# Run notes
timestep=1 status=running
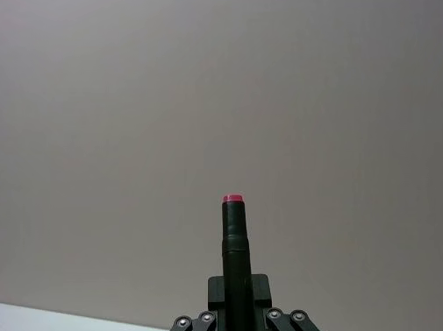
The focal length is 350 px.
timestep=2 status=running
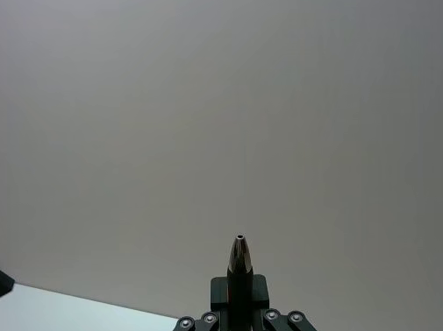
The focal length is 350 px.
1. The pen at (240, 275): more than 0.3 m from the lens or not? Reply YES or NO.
NO
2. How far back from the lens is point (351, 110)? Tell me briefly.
Somewhere near 0.376 m.
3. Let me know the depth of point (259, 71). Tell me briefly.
0.415 m, roughly.
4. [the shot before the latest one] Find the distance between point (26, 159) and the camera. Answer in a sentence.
It's roughly 0.617 m from the lens.
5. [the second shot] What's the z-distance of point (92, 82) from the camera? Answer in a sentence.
Point (92, 82) sits about 0.537 m away.
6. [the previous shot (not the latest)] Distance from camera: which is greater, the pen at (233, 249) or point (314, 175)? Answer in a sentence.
It would be point (314, 175).
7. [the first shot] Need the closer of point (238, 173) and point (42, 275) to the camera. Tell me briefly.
Looks like point (238, 173).
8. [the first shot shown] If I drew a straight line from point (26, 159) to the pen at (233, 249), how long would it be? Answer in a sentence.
It comes to 0.579 m.
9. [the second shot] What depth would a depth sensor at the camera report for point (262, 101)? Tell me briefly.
About 0.422 m from the camera.
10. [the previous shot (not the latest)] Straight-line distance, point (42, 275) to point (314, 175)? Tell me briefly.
approx 0.568 m
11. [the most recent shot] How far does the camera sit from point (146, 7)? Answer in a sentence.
Point (146, 7) sits about 0.460 m away.
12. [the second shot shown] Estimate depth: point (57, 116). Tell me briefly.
Roughly 0.592 m from the viewpoint.
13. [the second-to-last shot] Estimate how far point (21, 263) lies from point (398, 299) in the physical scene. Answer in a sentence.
It comes to 0.685 m.
